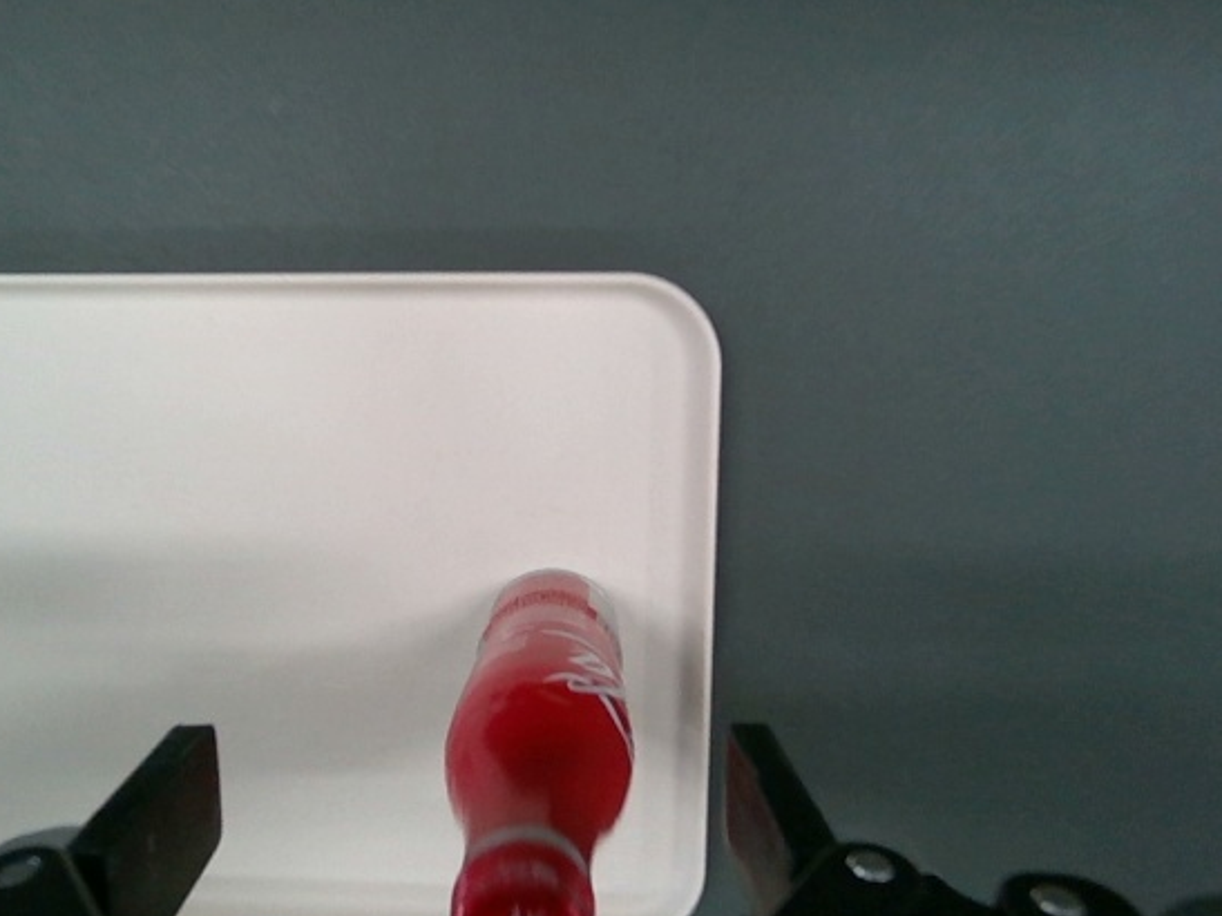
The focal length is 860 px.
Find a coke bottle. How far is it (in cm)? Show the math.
Pixel: (543, 722)
Opposite edges: (447, 775), (631, 775)
Size in the image = 631 - 447 = 184 px
Actual size ≈ 4.5 cm
Distance from the camera = focal length * actual size / size in the image = 860 * 4.5 / 184 = 21.0 cm
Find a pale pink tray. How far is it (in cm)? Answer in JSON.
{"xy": [130, 490], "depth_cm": 34.4}
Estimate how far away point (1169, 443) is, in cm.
32.6
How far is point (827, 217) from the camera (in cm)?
32.4
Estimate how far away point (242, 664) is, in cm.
35.0
